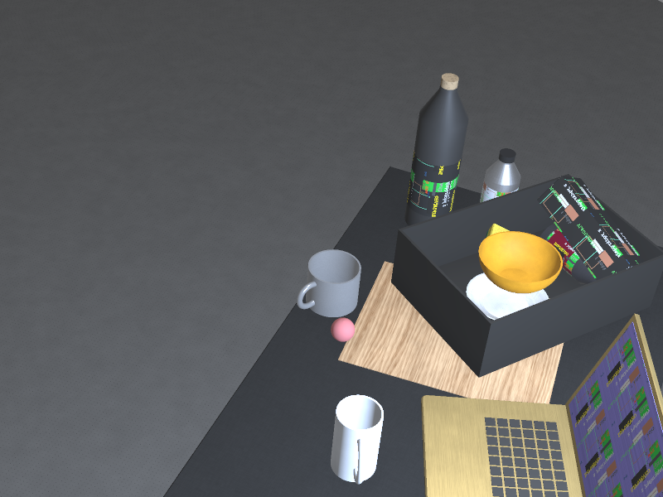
spatial distance the bowl @ column 520, row 262 to the mug @ column 331, row 293 = 1 ft
the bowl @ column 520, row 262 z-depth = 6 ft
the spot at pixel column 447, row 449 distance from lens = 5 ft
the spot at pixel column 447, row 449 ↔ the bottle @ column 437, row 153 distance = 2 ft
line length the spot at pixel column 295, row 11 to the spot at pixel column 559, row 326 = 10 ft
lens-to-mug @ column 331, row 293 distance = 6 ft
less depth (the spot at pixel column 295, row 11 vs the bottle @ column 437, row 153) = the bottle @ column 437, row 153
closer: the spot at pixel column 409, row 22 or the spot at pixel column 469, row 296 = the spot at pixel column 469, row 296
